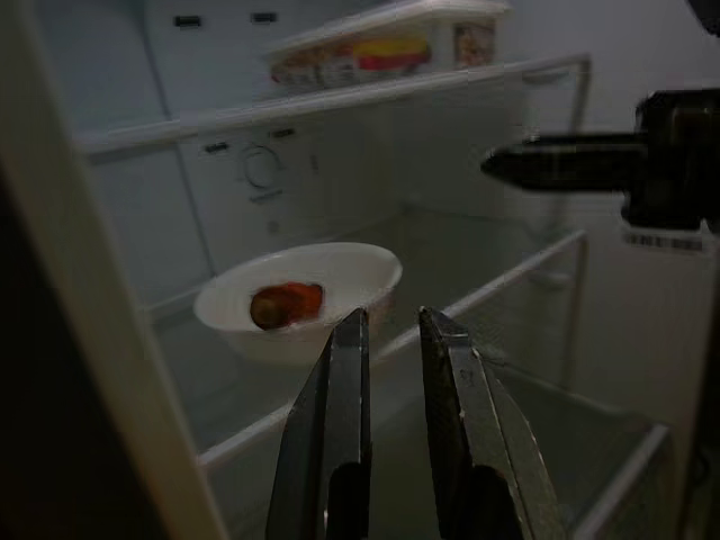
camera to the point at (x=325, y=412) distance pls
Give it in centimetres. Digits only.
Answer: 7.5
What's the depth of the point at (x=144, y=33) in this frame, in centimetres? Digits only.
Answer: 46.0
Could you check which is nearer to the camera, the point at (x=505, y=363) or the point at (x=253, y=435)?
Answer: point at (x=253, y=435)
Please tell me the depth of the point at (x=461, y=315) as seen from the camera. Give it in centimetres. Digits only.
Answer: 40.3
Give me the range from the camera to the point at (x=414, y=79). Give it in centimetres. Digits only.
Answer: 32.5
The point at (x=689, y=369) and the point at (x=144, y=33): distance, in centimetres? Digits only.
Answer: 67.4
